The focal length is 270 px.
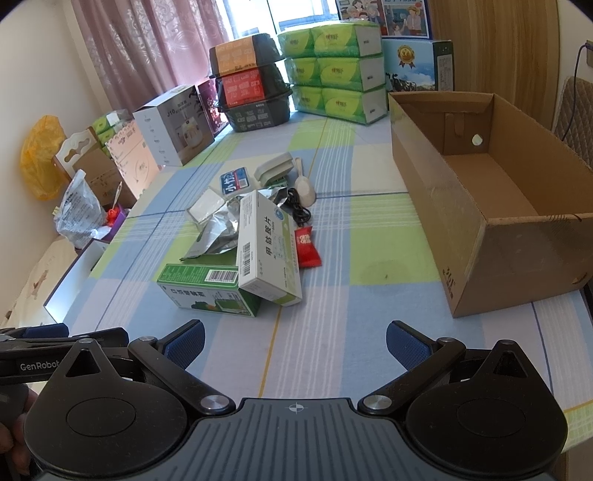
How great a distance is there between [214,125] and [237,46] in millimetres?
247

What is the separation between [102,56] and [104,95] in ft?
1.067

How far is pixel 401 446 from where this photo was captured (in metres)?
0.043

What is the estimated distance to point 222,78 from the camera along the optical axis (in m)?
0.584

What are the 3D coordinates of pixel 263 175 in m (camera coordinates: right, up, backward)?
(-0.052, 0.132, -0.444)

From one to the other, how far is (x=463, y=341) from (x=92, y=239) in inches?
44.97

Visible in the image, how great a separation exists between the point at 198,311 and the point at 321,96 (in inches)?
22.92

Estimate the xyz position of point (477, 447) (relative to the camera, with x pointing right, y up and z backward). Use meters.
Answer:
(0.036, -0.038, -0.036)

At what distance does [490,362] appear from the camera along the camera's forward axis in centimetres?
6.4

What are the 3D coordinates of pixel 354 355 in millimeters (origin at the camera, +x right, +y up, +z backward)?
(57, -96, -253)

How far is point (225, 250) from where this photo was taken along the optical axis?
1.179ft

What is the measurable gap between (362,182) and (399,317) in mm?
249

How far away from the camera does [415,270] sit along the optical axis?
30.3 centimetres

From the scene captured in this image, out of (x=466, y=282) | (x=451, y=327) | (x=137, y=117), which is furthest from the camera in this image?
(x=137, y=117)

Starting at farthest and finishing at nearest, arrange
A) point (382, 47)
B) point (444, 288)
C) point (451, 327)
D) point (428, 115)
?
point (382, 47) → point (428, 115) → point (444, 288) → point (451, 327)

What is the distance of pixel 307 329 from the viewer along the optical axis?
0.284 meters

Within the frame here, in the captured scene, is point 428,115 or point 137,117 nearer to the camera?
point 428,115

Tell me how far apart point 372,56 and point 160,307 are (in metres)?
0.630

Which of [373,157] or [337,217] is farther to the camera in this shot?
[373,157]

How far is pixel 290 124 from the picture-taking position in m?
0.676

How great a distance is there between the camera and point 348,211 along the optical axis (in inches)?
15.66

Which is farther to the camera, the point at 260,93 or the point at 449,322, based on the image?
the point at 260,93

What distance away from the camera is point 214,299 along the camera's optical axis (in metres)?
0.295
